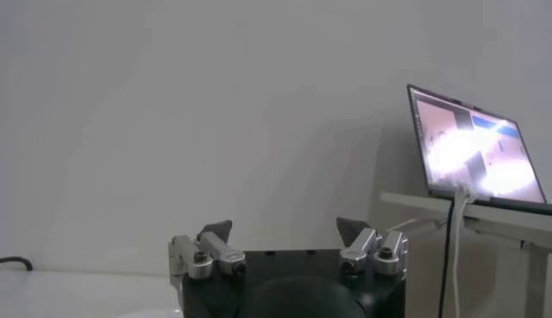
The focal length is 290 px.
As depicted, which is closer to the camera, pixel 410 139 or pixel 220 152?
pixel 220 152

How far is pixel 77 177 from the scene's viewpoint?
500 millimetres

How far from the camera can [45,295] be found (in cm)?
39.5

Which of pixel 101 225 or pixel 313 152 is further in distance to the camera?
pixel 313 152

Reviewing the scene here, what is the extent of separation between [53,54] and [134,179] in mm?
255

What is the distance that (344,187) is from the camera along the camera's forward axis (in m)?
0.658

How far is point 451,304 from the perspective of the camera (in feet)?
1.237

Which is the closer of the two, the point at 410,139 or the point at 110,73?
the point at 110,73

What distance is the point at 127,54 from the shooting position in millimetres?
526

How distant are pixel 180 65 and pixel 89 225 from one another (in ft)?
1.118

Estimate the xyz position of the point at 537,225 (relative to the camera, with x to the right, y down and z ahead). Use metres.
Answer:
(0.302, 0.072, 0.327)

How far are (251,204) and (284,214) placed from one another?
7.6cm

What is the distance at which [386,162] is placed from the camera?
695mm

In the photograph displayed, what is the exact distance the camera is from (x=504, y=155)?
68.1 centimetres

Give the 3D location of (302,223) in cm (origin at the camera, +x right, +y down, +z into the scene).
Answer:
(5.3, 13.0, 62.4)

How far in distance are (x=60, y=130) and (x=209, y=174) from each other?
0.267 metres

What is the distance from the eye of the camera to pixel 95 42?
511 millimetres
